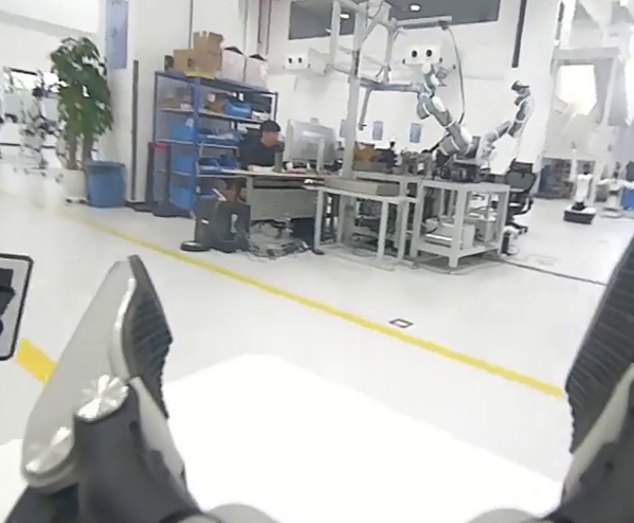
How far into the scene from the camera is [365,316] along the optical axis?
3.017m

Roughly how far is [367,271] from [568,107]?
13.071 feet

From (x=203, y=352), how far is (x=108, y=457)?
2.397m

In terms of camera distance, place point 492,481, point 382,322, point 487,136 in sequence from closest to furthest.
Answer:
1. point 492,481
2. point 382,322
3. point 487,136

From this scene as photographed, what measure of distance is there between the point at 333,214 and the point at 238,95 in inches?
71.69

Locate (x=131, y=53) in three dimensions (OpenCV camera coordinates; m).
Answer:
(-1.914, -2.224, 5.088)

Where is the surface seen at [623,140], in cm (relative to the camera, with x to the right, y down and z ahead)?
(408.9, -161.3, 564.9)

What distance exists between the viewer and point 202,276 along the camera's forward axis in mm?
3609

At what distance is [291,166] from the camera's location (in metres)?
4.781

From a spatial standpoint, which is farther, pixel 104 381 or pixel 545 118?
pixel 545 118

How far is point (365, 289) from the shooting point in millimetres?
3565

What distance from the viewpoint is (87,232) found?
180.12 inches

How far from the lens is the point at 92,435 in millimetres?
82

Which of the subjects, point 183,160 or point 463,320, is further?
point 183,160

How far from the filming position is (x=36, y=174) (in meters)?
6.562

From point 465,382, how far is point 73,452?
2.324 metres

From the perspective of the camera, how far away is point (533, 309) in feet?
10.873

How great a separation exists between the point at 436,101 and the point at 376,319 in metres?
2.027

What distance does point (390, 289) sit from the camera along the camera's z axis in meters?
3.602

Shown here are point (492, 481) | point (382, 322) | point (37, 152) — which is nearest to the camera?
point (492, 481)

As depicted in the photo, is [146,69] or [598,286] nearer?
[598,286]

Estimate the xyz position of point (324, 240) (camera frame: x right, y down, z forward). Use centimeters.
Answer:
(11.8, -23.3, 482.3)

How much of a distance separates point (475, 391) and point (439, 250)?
7.515 ft
